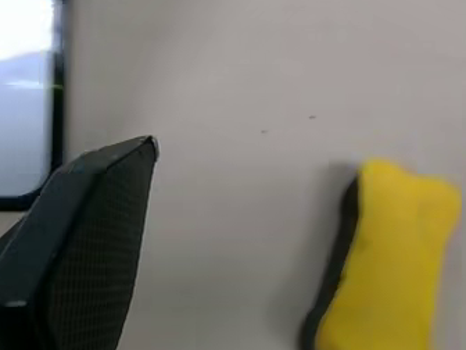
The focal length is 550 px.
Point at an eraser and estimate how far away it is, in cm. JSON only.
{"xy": [384, 275], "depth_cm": 17.7}
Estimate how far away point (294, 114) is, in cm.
23.7
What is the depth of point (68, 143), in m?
0.206
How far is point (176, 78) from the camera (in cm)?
23.7
